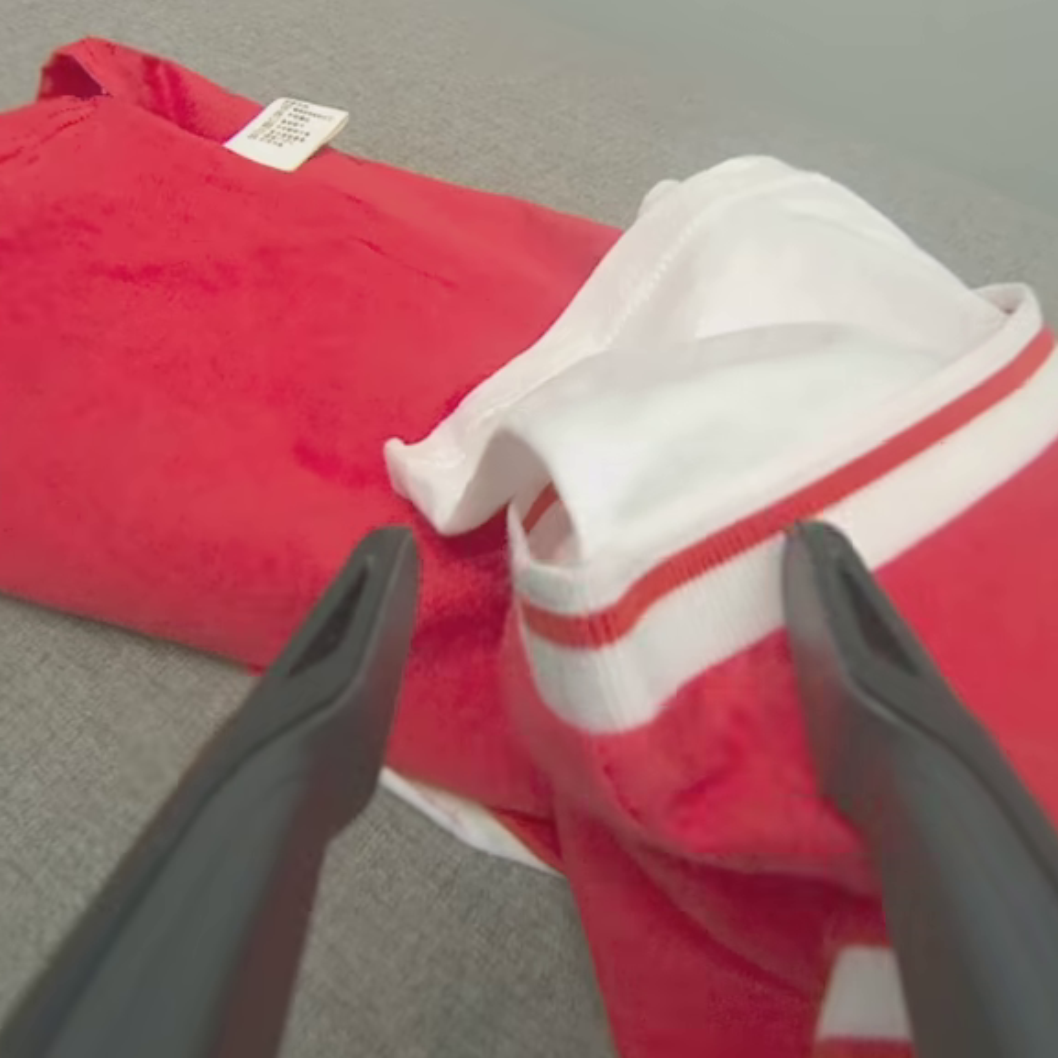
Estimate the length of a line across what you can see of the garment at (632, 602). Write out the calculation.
True size ≈ 13.0 cm
Edges: (499, 820), (872, 212)
Size in pixels = √((872 - 499)² + (820 - 212)²) = 713 px
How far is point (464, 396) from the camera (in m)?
0.201
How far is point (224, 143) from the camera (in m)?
0.263
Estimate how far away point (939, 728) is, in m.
0.075
